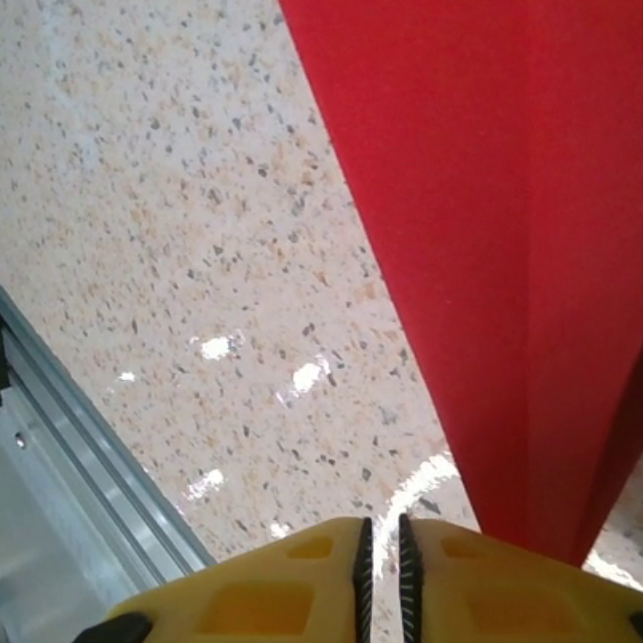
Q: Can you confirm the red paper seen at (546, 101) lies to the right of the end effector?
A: Yes
